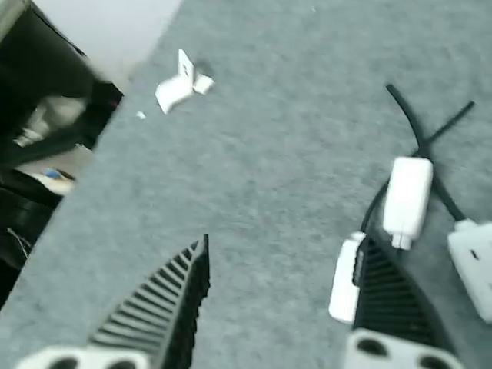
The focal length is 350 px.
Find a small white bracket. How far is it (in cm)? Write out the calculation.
Pixel: (183, 82)
Edge pixels: (159, 105), (195, 68)
Size in the image = √((195 − 159)² + (105 − 68)²) = 52 px
Physical size ≈ 5.8 cm
Distance = focal length × physical size ÷ size in the image = 350 × 5.8 ÷ 52 = 39.0 cm
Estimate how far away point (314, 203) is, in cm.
26.9
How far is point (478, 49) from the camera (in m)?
0.261
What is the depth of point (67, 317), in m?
0.331
